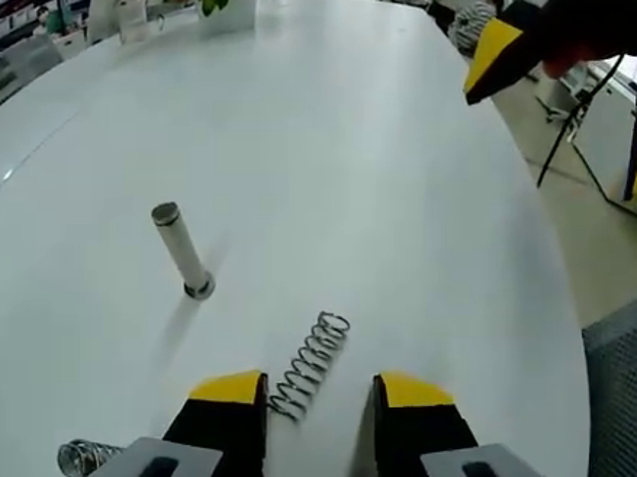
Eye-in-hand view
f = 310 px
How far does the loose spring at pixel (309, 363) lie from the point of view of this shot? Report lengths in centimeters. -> About 13.3 cm from the camera.
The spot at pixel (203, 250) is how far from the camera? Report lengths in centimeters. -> The camera is 17.2 cm from the spot at pixel (203, 250).
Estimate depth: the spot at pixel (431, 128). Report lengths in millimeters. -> I'd estimate 279 mm.
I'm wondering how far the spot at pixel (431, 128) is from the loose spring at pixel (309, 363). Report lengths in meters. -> Just about 0.252 m.
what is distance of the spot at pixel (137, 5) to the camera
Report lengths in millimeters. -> 519 mm, roughly.
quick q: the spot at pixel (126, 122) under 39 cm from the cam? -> Yes.
